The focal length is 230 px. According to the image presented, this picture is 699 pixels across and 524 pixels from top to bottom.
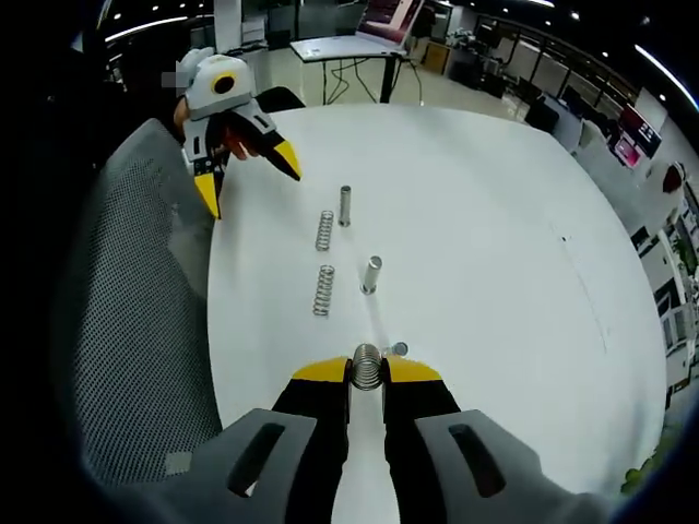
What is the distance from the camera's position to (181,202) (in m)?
0.24

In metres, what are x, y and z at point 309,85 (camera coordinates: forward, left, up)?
(2.206, 0.594, 2.113)

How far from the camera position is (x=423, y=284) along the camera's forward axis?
0.845 ft

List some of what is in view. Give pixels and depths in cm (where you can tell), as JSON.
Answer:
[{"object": "spring", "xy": [367, 367], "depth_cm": 11.1}, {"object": "mesh seat", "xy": [142, 328]}]

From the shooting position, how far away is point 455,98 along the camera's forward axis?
2679 millimetres

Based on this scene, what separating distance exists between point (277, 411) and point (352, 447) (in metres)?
0.16

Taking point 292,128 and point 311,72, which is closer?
point 292,128

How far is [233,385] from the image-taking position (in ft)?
0.60

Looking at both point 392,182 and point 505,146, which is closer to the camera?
point 392,182

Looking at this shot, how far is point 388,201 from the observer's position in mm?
320

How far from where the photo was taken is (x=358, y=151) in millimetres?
382

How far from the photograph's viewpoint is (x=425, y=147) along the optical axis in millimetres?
410

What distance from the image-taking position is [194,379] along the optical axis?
18.4 centimetres

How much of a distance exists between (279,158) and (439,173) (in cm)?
27.3

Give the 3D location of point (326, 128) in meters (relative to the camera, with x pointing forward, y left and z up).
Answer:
(0.423, 0.067, 0.270)

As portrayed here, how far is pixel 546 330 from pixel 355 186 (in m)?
0.35

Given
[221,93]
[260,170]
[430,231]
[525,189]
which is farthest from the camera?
[525,189]

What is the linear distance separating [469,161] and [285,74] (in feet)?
11.00
